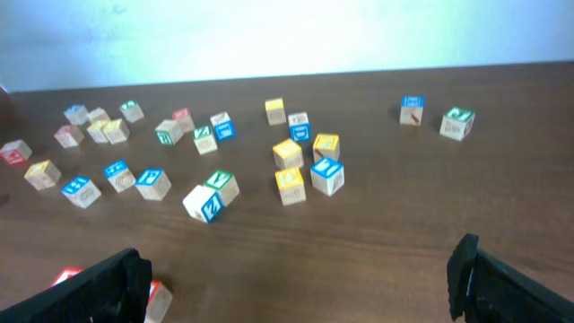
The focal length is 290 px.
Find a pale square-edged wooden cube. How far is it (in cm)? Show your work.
Position in the image: (42, 175)
Edge pixels: (32, 164), (53, 185)
Size in the image = √((53 - 32)² + (185 - 164)²) = 30 px
Actual size ≈ 4.7 cm
Depth = focal length · actual size / size in the image = 290 · 4.7 / 30 = 45.4 cm
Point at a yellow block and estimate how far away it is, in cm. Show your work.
Position in the image: (290, 178)
Edge pixels: (277, 181), (300, 174)
Size in the image = √((300 - 277)² + (181 - 174)²) = 24 px
Actual size ≈ 2.9 cm
Depth = focal length · actual size / size in the image = 290 · 2.9 / 24 = 35.0 cm
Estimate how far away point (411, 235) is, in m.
0.305
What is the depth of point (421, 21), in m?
0.518
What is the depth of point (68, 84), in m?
0.808
